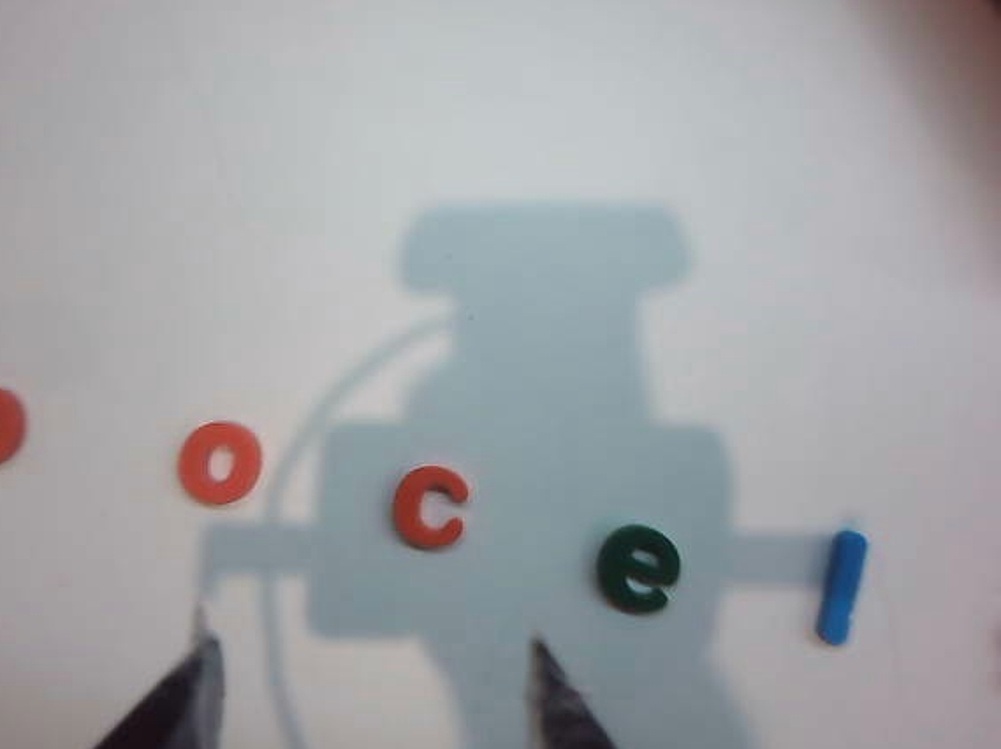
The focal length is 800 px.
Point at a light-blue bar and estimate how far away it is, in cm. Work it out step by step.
Pixel: (841, 586)
Edges: (828, 643), (852, 530)
Apparent size = √((852 − 828)² + (643 − 530)²) = 116 px
True size ≈ 3.3 cm
Depth = focal length × true size / apparent size = 800 × 3.3 / 116 = 22.8 cm
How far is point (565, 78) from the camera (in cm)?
25.5
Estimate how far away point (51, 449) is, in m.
0.250
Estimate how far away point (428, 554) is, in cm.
24.0
